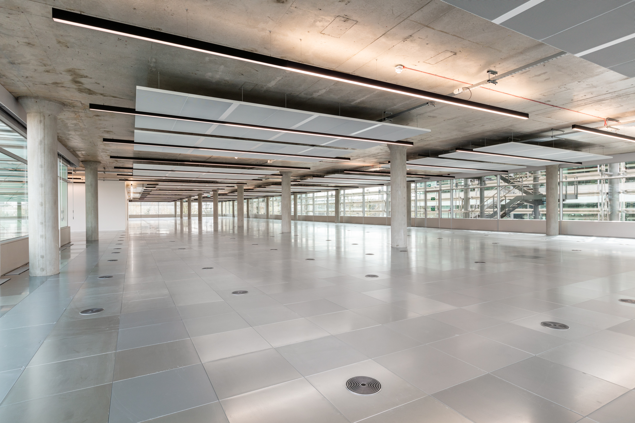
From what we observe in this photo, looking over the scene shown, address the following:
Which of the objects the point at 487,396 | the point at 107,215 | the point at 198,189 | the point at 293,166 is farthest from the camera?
the point at 198,189

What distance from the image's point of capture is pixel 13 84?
8367mm

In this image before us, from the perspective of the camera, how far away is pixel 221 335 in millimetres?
4664

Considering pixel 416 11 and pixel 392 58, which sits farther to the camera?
pixel 392 58

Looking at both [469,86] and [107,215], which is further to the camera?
[107,215]

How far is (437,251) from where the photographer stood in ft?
45.1

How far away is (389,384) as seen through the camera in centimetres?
327

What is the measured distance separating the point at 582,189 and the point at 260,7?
24.4 meters

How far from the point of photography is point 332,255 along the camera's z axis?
509 inches

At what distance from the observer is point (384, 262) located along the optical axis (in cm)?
1109

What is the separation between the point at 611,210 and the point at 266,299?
77.7 feet

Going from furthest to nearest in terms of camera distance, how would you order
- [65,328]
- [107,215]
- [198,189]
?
[198,189]
[107,215]
[65,328]

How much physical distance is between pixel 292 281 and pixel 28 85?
27.1 ft

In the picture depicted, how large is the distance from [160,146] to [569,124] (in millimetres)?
16356

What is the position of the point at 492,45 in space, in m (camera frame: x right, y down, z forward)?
(3.50, -3.33, 6.80)

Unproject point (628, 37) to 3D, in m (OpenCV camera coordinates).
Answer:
(4.71, -2.63, 5.14)

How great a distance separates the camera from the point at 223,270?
381 inches

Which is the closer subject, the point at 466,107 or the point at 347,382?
the point at 347,382

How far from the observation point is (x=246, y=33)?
6.29 metres

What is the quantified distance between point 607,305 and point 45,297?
34.7 feet

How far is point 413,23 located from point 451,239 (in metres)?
15.5

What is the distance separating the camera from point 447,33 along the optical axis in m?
6.35

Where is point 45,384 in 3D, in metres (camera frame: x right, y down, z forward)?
(-2.69, 1.71, 3.36)
